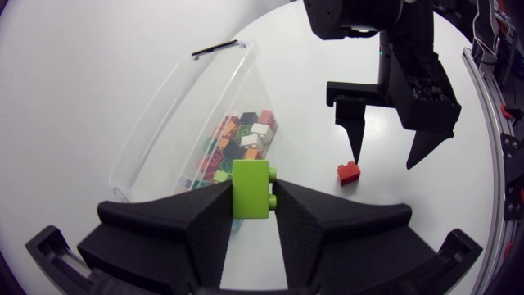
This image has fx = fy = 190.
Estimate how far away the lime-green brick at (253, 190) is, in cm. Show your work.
True size ~ 3.2 cm
Endpoints: (253, 159), (253, 219)
Size in the image = 219 - 159 = 60 px
Distance = focal length * true size / size in the image = 190 * 3.2 / 60 = 10.1 cm
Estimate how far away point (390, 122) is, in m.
0.263
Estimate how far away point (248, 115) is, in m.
0.254
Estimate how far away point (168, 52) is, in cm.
54.4
